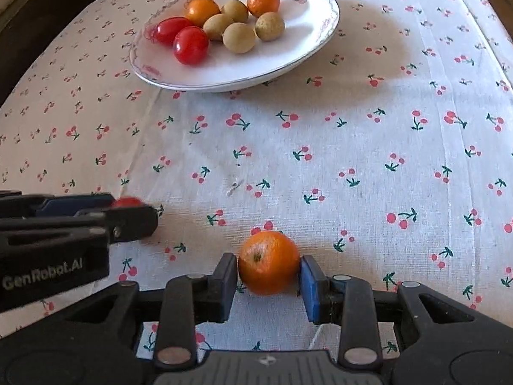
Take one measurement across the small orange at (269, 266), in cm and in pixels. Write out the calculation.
Physical size ≈ 2.9 cm
Opposite edges: (269, 231), (269, 295)
Size in the image = 295 - 231 = 64 px
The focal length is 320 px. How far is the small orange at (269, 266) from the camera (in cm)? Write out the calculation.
Distance from the camera = focal length · physical size / size in the image = 320 · 2.9 / 64 = 14.5 cm
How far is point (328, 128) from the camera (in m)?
0.213
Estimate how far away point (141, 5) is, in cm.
35.7
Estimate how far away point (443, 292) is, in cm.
15.1
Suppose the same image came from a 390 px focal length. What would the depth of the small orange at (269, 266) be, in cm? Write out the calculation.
Distance from the camera = focal length · physical size / size in the image = 390 · 2.9 / 64 = 17.7 cm
